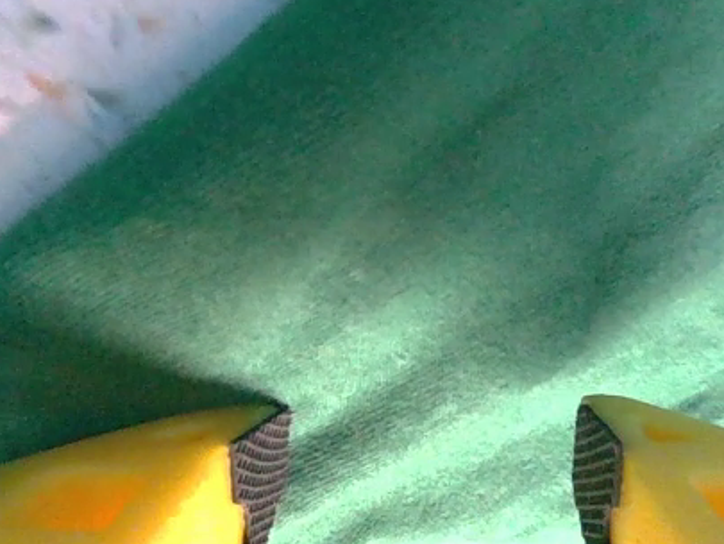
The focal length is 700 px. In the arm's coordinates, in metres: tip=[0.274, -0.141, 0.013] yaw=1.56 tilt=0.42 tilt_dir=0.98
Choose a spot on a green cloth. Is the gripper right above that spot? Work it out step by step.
Green cloth: pixel (621, 124)
Going straight down, the gripper lands at: (406, 396)
Offset right in the image ≈ 0.026 m
Offset up in the image ≈ 0.040 m
Image right, in the arm's axes = (cos(yaw), sin(yaw)) = (cos(1.56), sin(1.56)) = (0.011, 1.000)
Image up, in the arm's axes = (-sin(yaw), cos(yaw)) = (-1.000, 0.011)
Move = offset right × image right + offset up × image up = 0.026 × (0.011, 1.000) + 0.040 × (-1.000, 0.011) = (-0.040, 0.026) m
Target = tip + move = (0.274, -0.141) + (-0.040, 0.026) = (0.234, -0.115) m
Distance to move = √((-0.040)² + 0.026²) = 0.048 m
Lined up (within 0.02 m)? 0.048 ≥ 0.02, so no
